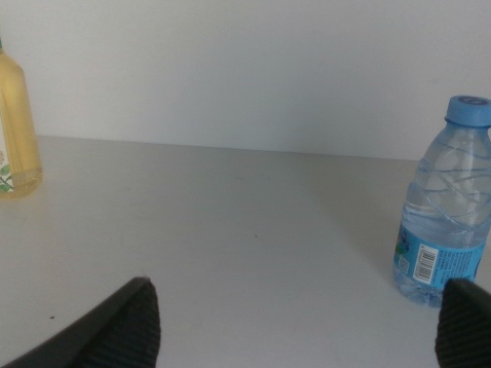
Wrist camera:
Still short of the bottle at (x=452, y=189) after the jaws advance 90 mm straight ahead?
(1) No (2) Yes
2
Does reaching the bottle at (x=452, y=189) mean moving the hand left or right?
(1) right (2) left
1
